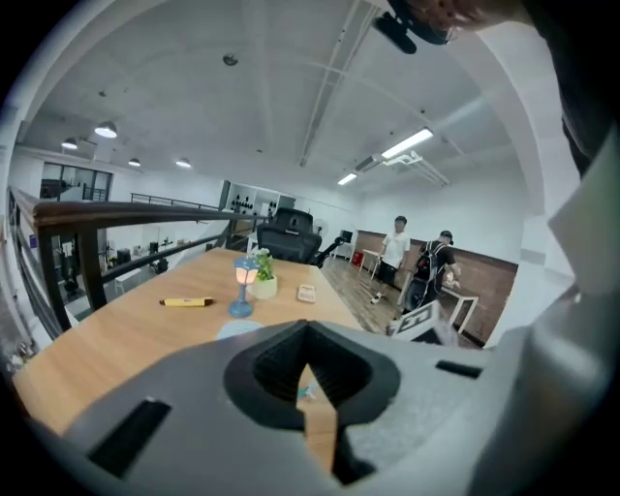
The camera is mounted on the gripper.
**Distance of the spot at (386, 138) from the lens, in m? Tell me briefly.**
2.54 m, roughly.

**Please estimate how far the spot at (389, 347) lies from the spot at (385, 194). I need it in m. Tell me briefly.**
Close to 5.62 m.

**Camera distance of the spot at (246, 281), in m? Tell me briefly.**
Maybe 0.37 m.

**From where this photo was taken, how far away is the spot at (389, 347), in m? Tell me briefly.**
The spot at (389, 347) sits about 0.06 m away.

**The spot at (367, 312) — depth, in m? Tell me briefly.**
Its depth is about 2.08 m.

